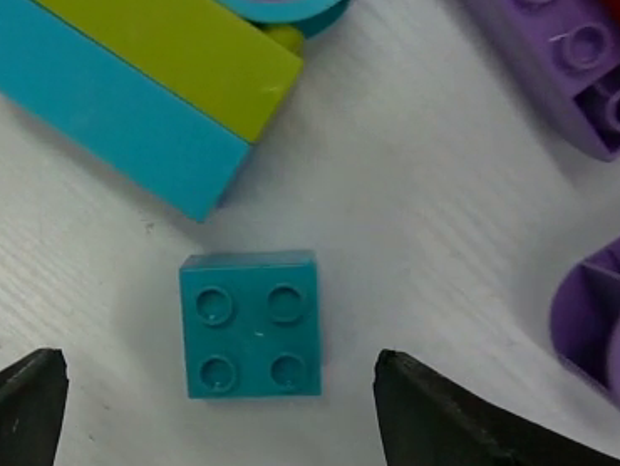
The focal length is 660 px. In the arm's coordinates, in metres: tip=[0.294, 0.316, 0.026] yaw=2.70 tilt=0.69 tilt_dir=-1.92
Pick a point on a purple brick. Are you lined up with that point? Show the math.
Purple brick: at (570, 57)
Going straight down, the gripper lands at: (217, 364)
Error right in the picture ≈ 0.070 m
Error up in the picture ≈ 0.064 m
Picture right, in the arm's axes = (cos(yaw), sin(yaw)) = (cos(2.70), sin(2.70)) = (-0.904, 0.427)
Picture up, in the arm's axes = (-sin(yaw), cos(yaw)) = (-0.427, -0.904)
Move = error right · picture right + error up · picture up = 0.070 · (-0.904, 0.427) + 0.064 · (-0.427, -0.904) = (-0.091, -0.028) m
New position = tip + move = (0.294, 0.316) + (-0.091, -0.028) = (0.203, 0.288) m
Length of the move = √((-0.091)² + (-0.028)²) = 0.095 m
Lined up (within 0.02 m)? 0.095 ≥ 0.02, so no
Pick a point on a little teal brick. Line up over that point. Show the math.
Little teal brick: at (250, 304)
Going straight down, the gripper lands at: (217, 364)
Error right in the picture ≈ 0.007 m
Error up in the picture ≈ 0.013 m
Picture right, in the arm's axes = (cos(yaw), sin(yaw)) = (cos(2.70), sin(2.70)) = (-0.904, 0.427)
Picture up, in the arm's axes = (-sin(yaw), cos(yaw)) = (-0.427, -0.904)
Move = error right · picture right + error up · picture up = 0.007 · (-0.904, 0.427) + 0.013 · (-0.427, -0.904) = (-0.012, -0.009) m
New position = tip + move = (0.294, 0.316) + (-0.012, -0.009) = (0.282, 0.307) m
Length of the move = √((-0.012)² + (-0.009)²) = 0.015 m
Lined up before the move (within 0.02 m)? 0.015 < 0.02, so yes
